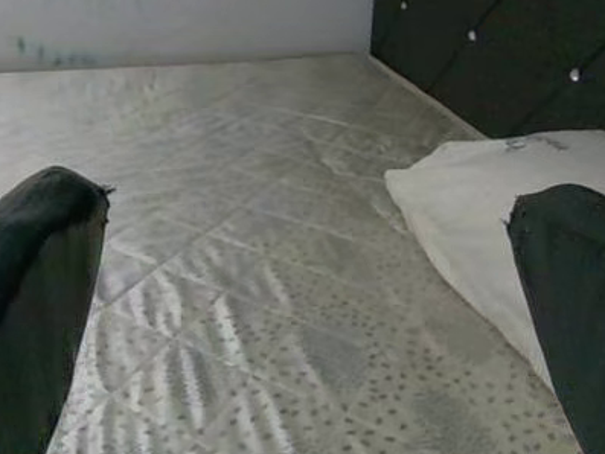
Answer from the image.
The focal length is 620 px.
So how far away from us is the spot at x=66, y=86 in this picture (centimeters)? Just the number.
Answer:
129.4
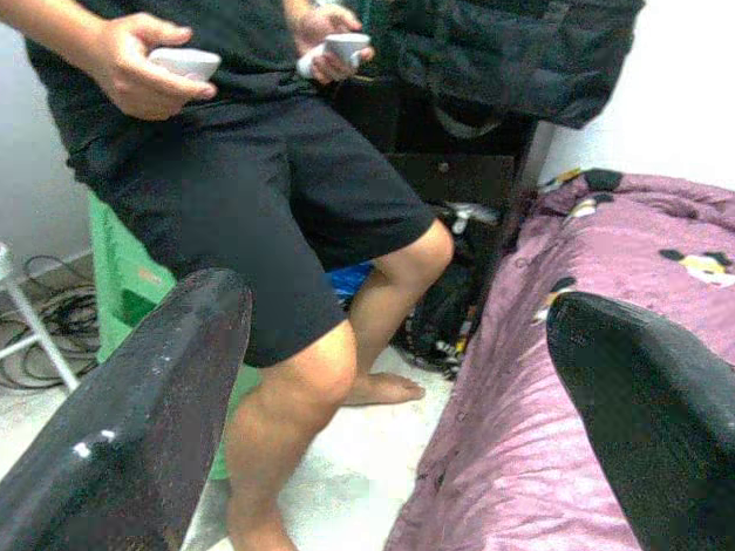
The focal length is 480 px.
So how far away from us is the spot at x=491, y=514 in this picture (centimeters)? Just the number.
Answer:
49.9
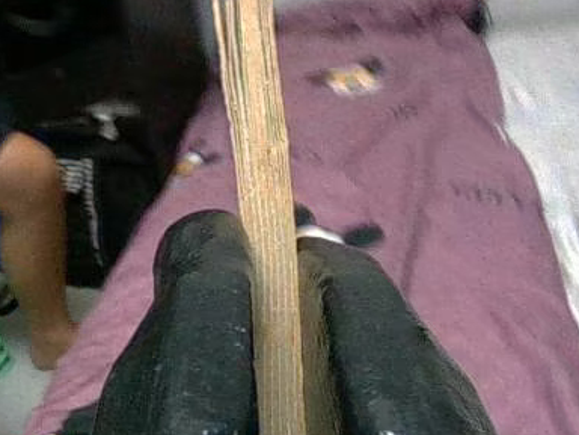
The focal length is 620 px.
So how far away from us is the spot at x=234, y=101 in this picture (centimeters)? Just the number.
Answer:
10.5
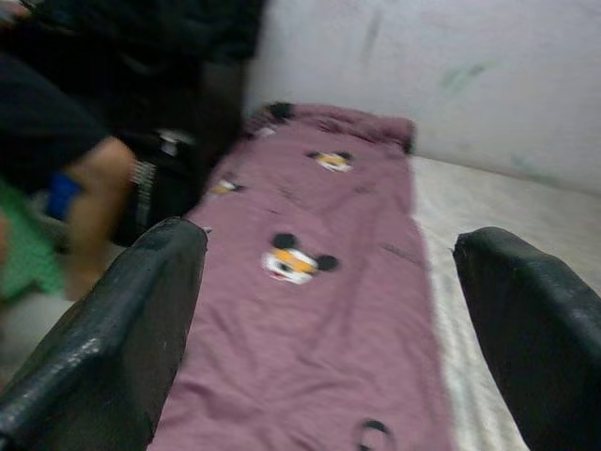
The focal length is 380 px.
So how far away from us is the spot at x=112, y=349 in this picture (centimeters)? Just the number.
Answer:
5.7
